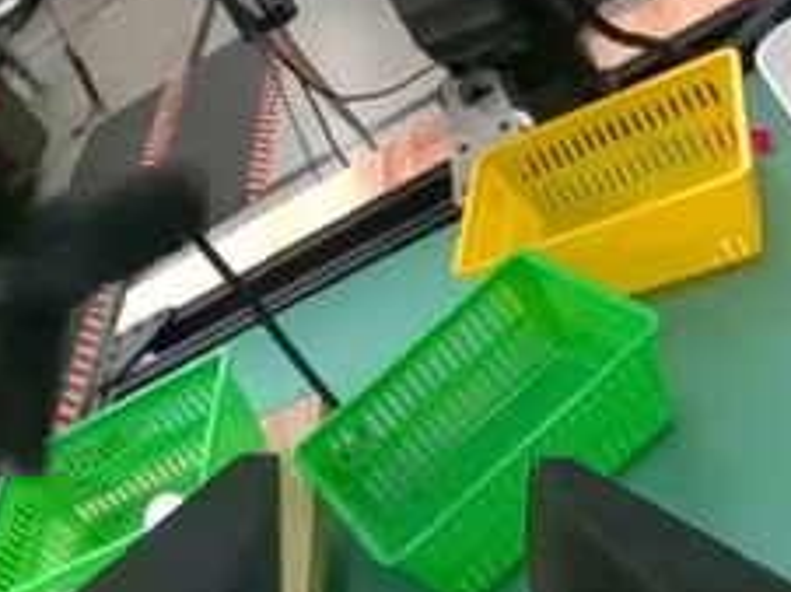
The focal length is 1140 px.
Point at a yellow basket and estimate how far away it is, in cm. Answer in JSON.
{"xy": [656, 218], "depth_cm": 54.4}
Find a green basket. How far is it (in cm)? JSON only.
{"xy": [530, 383], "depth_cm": 58.0}
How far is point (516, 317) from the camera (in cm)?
57.8
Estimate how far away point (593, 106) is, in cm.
62.2
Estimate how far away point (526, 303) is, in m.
0.58
